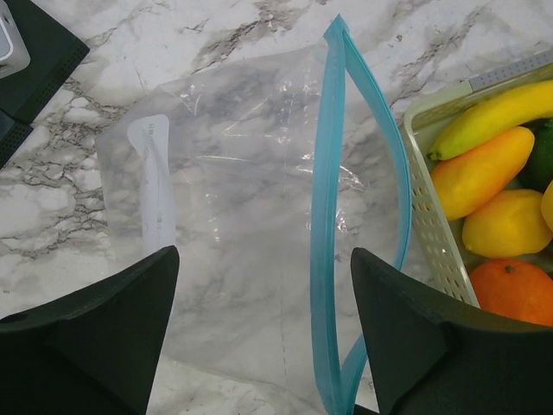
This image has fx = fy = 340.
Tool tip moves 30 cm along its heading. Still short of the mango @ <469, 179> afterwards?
nope

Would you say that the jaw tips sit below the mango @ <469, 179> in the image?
yep

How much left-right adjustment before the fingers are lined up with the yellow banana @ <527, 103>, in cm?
right by 22.2 cm

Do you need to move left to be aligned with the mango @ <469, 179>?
nope

